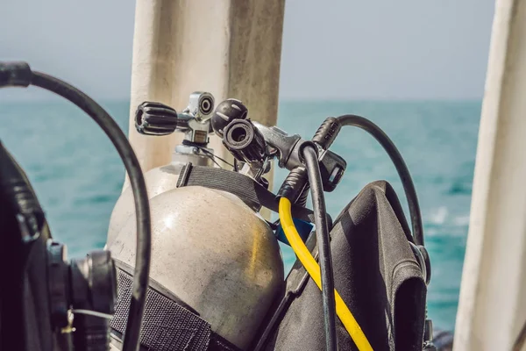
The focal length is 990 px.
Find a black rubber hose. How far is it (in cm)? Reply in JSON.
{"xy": [397, 165], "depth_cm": 126.4}
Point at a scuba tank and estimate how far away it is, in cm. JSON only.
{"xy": [180, 155], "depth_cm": 131.9}
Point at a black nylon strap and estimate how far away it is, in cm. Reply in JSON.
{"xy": [237, 188], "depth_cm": 114.8}
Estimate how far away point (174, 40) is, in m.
1.596
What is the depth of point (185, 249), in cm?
106.5
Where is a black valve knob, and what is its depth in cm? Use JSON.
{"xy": [155, 118], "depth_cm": 122.6}
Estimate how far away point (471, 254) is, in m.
1.543
